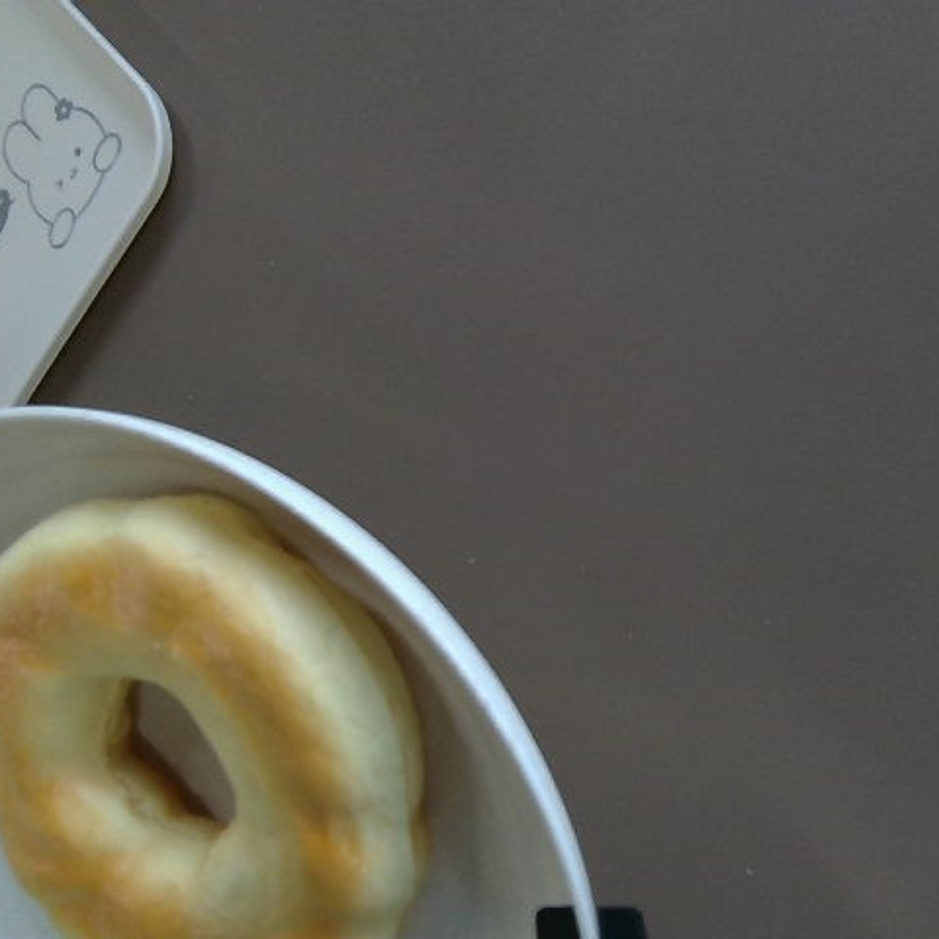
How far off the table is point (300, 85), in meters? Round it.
Around 0.00 m.
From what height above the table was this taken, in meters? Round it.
Around 0.30 m.
